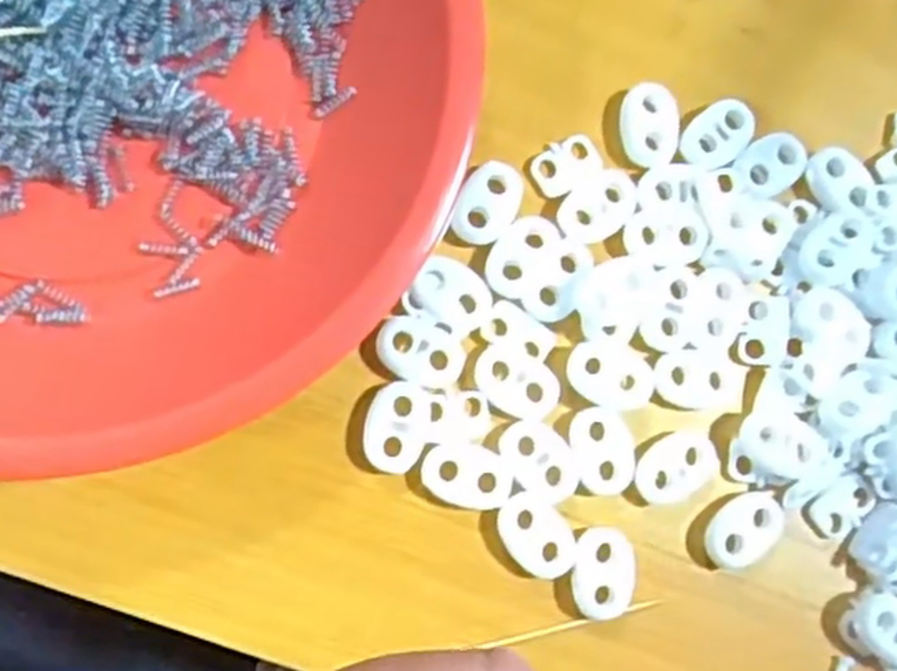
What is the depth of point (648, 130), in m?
0.25
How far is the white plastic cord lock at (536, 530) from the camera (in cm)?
23.5
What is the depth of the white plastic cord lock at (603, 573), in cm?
23.8
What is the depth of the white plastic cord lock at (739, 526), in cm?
24.3
